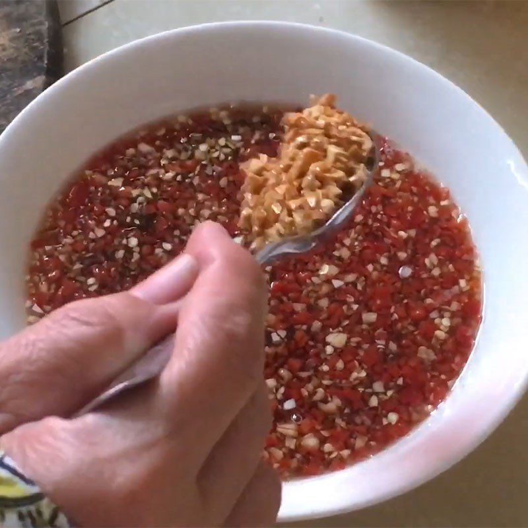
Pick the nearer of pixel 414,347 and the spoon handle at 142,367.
The spoon handle at 142,367

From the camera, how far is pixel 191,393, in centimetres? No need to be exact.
32 cm

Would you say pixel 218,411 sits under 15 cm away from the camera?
Nope

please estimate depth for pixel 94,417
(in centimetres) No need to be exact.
31 cm

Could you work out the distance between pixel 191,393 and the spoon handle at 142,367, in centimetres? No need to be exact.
2 cm

